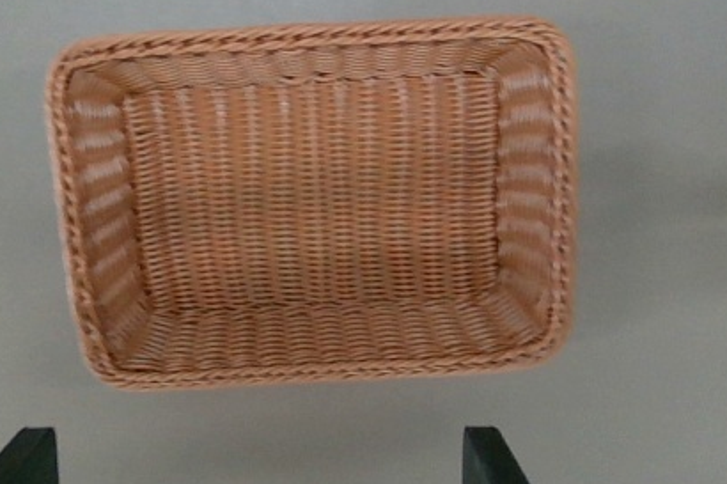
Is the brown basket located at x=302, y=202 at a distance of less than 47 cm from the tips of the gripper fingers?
yes

